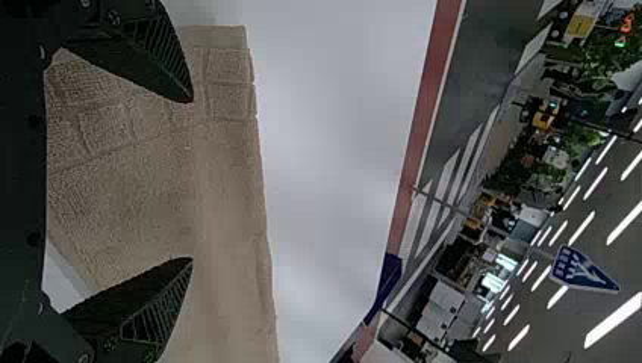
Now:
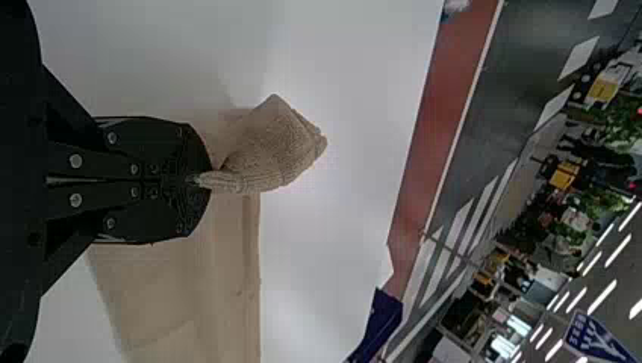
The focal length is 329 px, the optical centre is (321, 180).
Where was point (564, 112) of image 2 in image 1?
[543, 52]
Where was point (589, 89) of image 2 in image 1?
[567, 26]
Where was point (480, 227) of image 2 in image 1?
[467, 176]
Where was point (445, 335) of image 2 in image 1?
[440, 279]
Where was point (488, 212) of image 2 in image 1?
[473, 161]
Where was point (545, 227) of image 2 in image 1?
[528, 168]
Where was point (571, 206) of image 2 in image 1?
[551, 145]
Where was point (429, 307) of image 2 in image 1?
[423, 257]
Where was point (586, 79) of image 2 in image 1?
[564, 15]
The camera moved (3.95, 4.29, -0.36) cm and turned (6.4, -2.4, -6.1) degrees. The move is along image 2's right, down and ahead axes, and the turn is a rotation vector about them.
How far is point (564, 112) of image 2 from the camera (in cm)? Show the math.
In image 1: (543, 52)
Lens distortion: small
Corrected for the turn = (543, 52) rotated by (-6.4, 2.4, 6.1) degrees = (566, 114)
Parallax in x = 566 - 564 = 2 px, too small to triangulate
Estimated depth ~ 671.8 cm
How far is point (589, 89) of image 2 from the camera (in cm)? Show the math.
In image 1: (567, 26)
Lens distortion: small
Corrected for the turn = (567, 26) rotated by (-6.4, 2.4, 6.1) degrees = (592, 91)
Parallax in x = 592 - 589 = 3 px, too small to triangulate
Estimated depth ~ 663.7 cm
